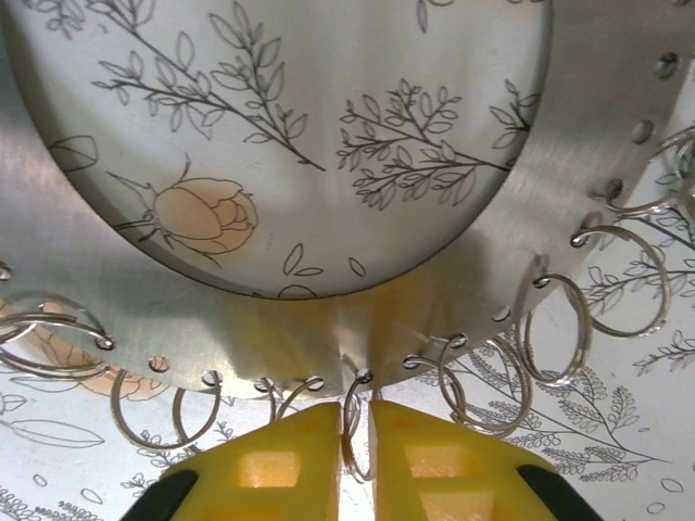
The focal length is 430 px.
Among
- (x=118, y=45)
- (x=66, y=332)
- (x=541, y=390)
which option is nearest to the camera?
(x=118, y=45)

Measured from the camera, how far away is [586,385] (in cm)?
11.2

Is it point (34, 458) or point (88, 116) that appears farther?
point (34, 458)

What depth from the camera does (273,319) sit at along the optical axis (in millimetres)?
91

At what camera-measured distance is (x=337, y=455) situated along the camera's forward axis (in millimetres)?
76

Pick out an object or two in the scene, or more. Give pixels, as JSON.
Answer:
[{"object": "keyring", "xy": [270, 403]}]

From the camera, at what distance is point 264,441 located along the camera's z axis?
7.3 cm

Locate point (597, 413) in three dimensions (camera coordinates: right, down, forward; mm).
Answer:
(69, 43, 117)

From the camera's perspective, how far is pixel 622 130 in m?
0.082

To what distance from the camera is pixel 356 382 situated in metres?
0.101

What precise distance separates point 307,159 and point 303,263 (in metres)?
0.022

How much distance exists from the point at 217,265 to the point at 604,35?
0.274 feet

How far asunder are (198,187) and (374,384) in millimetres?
60

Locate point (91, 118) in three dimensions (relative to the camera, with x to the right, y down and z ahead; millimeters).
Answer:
(-45, -24, 72)

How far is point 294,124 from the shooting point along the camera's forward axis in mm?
76

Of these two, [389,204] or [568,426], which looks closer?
[389,204]

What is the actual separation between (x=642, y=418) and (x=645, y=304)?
4.1 centimetres

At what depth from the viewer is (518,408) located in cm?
11.3
